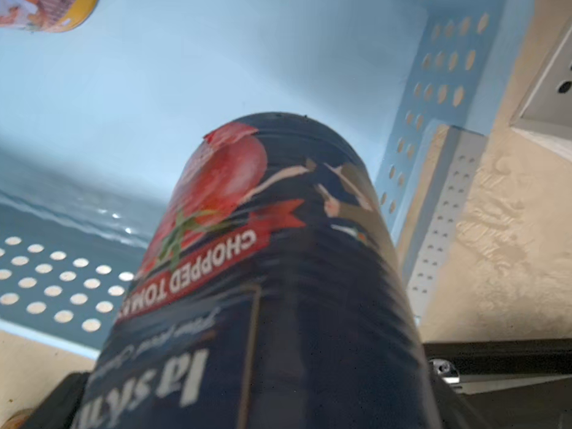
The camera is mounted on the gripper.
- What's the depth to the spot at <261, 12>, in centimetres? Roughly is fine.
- 24cm
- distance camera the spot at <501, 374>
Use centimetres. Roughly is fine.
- 29cm
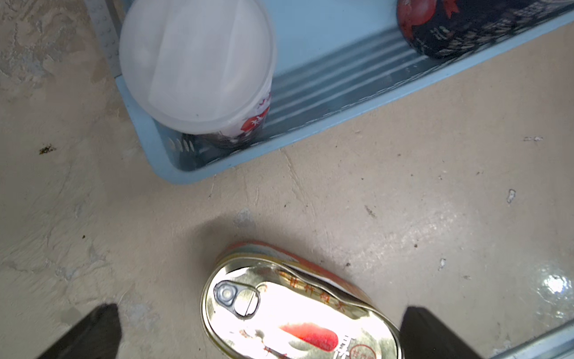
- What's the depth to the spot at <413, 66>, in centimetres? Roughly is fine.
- 25cm
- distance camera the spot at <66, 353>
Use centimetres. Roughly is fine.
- 7cm
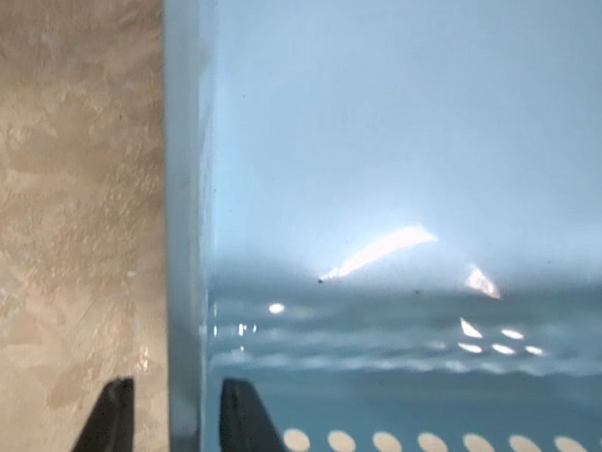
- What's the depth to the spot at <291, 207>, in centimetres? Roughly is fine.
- 17cm
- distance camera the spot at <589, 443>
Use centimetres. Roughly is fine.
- 20cm
